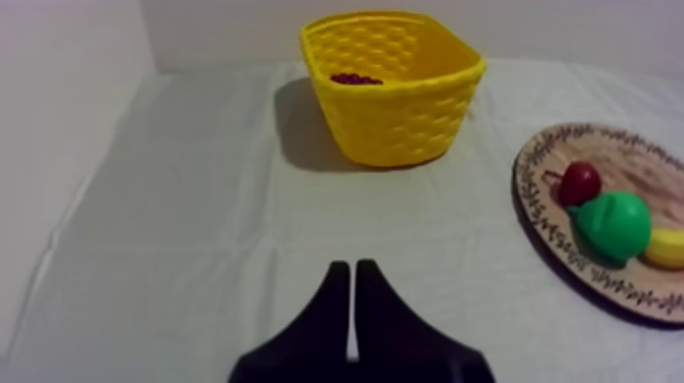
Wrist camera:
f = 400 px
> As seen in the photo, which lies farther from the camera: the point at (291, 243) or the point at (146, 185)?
The point at (146, 185).
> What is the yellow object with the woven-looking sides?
A yellow basket
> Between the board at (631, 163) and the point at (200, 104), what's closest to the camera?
The board at (631, 163).
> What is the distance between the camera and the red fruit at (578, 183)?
Roughly 13.9 in.
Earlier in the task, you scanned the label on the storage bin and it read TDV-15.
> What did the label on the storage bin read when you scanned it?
The storage bin's label read TDV-15.
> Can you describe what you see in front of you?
A yellow basket with something dark red inside stands on a white-covered surface, with a round patterned plate of toy-like red, green and yellow produce to the right and dark gripper fingers at the bottom.
